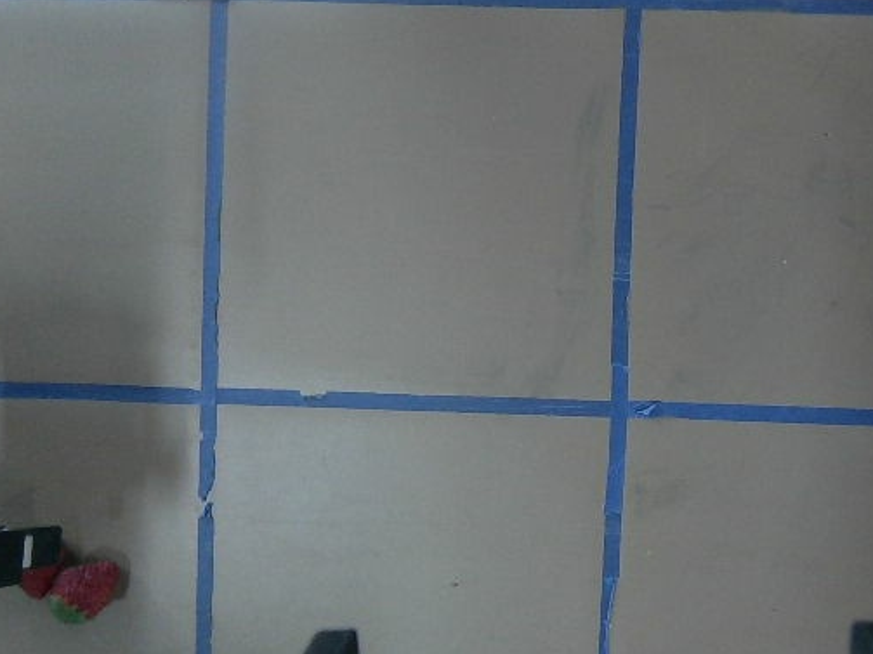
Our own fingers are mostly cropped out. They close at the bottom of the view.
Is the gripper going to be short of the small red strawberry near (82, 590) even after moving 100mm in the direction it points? yes
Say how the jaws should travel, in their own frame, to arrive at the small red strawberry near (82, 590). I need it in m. Move the gripper 0.277m to the left, 0.109m down and 0.288m forward.
